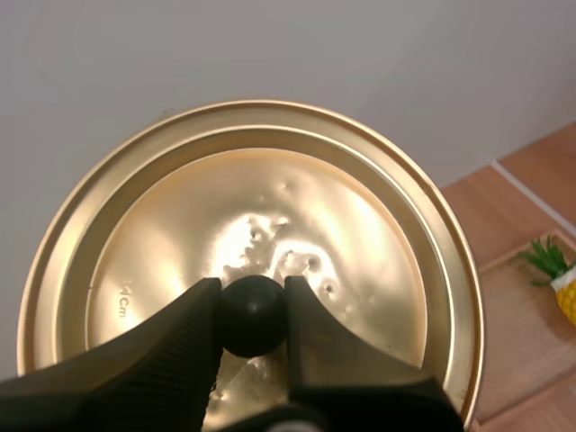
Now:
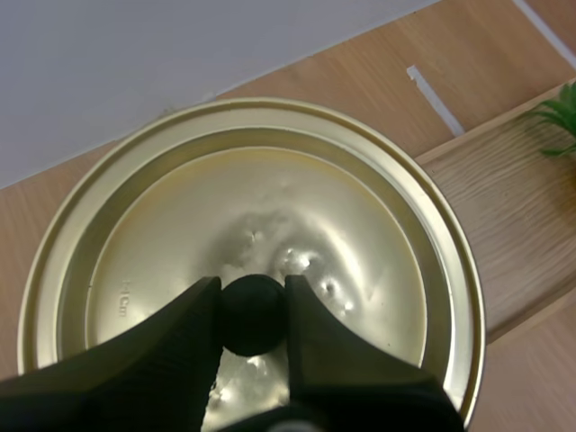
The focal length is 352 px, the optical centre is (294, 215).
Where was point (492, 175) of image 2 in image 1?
[494, 300]
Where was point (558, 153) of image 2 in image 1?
[544, 284]
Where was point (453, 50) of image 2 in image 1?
[464, 215]
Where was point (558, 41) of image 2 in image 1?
[542, 203]
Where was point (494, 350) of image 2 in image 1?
[496, 423]
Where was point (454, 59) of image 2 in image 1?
[465, 221]
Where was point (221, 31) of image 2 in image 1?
hidden
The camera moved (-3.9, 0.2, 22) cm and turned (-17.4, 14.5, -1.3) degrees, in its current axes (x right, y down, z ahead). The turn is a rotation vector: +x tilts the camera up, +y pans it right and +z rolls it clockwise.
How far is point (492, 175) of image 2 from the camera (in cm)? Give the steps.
Match in image 1: (494, 300)
Lens distortion: small
With the camera's turn undone = (494, 300) rotated by (17.4, -14.5, 1.3) degrees = (385, 191)
Parallax in x = 385 - 492 = -107 px
Pixels from centre = 385 - 294 = 91 px
Depth = (focal length * move right - pixels from centre * move ahead) / parallax = (352 * (-3.9) - 91 * 22) / (-107) = (-1372.8 - 2002) / (-107) = -3374.8 / (-107) = 31.5 cm
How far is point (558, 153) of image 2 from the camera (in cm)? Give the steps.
Match in image 1: (544, 284)
Lens distortion: small
With the camera's turn undone = (544, 284) rotated by (17.4, -14.5, 1.3) degrees = (426, 178)
Parallax in x = 426 - 558 = -132 px
Pixels from centre = 426 - 294 = 132 px
Depth = (focal length * move right - pixels from centre * move ahead) / parallax = (352 * (-3.9) - 132 * 22) / (-132) = (-1372.8 - 2904) / (-132) = -4276.8 / (-132) = 32.4 cm
